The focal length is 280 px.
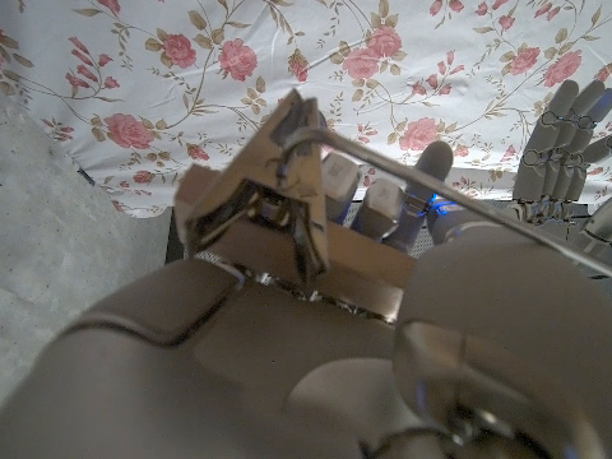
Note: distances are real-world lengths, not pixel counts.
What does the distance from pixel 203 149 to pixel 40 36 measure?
0.250 meters

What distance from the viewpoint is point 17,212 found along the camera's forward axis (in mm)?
642

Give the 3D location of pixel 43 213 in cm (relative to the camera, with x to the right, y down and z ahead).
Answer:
(-58.8, -3.2, 70.2)

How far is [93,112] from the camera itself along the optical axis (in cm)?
53.3

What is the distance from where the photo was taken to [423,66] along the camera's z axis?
47.7 centimetres

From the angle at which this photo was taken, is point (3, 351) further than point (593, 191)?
No

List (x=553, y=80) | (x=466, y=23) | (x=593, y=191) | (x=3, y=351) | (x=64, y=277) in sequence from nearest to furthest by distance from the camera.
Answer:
(x=466, y=23) → (x=553, y=80) → (x=3, y=351) → (x=64, y=277) → (x=593, y=191)

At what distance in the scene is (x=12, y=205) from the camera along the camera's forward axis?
0.633 m

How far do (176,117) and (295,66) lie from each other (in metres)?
0.236

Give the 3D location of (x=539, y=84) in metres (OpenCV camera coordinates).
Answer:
(0.449, -0.256, 0.506)

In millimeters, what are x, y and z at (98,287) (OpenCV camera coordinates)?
(-580, 153, 856)

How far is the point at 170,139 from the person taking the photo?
1.908 ft

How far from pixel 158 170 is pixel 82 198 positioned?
33.7 centimetres

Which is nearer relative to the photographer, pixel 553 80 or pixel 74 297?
pixel 553 80

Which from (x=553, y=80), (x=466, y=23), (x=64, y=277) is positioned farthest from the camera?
(x=64, y=277)

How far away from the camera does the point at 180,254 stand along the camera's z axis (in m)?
1.264

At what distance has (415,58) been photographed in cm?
46.5

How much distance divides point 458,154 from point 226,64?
0.514m

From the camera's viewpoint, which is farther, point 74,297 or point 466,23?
point 74,297

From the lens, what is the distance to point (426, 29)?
1.414 ft

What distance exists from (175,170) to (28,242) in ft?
1.123

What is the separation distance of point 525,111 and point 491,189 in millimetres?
254

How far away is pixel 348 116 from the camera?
1.802ft
